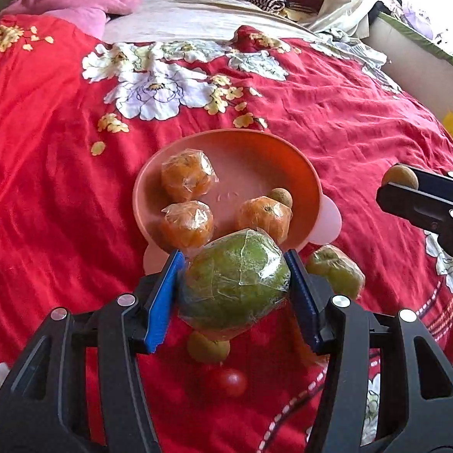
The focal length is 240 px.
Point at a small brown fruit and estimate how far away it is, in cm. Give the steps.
Location: (281, 197)
Opposite edges: (271, 190), (292, 201)
Size in the image = √((292 - 271)² + (201 - 190)²) = 24 px
Physical size ≈ 2.0 cm
Depth = focal length · physical size / size in the image = 240 · 2.0 / 24 = 20.0 cm
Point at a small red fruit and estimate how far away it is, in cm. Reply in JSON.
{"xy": [227, 382], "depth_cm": 11.3}
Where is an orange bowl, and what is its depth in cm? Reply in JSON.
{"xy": [256, 152], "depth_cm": 22.7}
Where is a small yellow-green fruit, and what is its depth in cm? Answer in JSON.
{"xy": [208, 349], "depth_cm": 12.2}
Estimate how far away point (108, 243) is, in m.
0.157
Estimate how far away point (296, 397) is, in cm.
11.9
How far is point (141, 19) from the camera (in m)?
0.620
